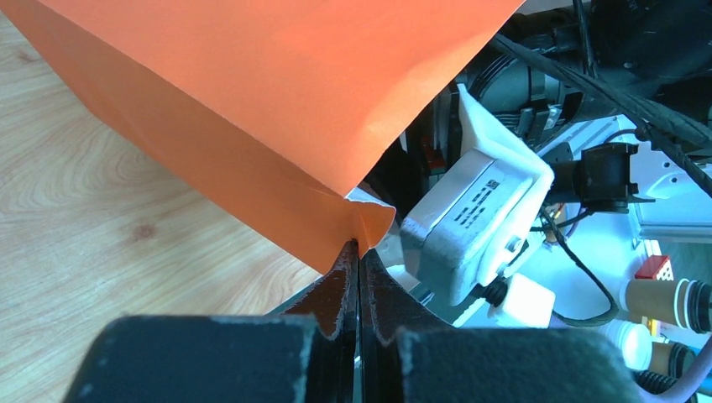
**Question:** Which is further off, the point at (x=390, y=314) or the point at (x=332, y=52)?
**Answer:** point at (x=332, y=52)

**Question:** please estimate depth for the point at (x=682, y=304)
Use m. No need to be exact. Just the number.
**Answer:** 0.62

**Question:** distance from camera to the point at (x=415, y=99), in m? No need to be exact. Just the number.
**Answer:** 0.11

